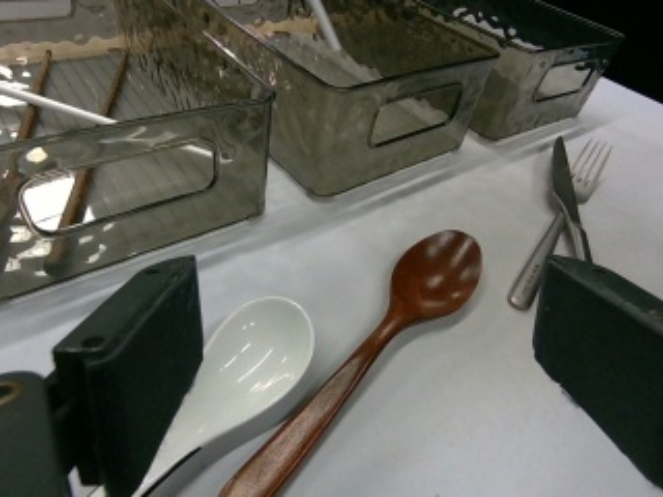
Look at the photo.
When pixel (539, 104) and pixel (228, 150) are compared by camera distance, the farther is pixel (539, 104).
The distance between the lens and pixel (579, 102) is 16.6 inches.
Checking pixel (38, 96) against pixel (245, 243), the farther from the camera turns out to be pixel (38, 96).
From where the picture was taken, pixel (291, 346) is about 7.4 inches away.
The camera sees pixel (251, 359) at a depth of 7.3 inches.
The 3D distance between pixel (251, 359) and pixel (38, 96) comes to 9.9 inches.
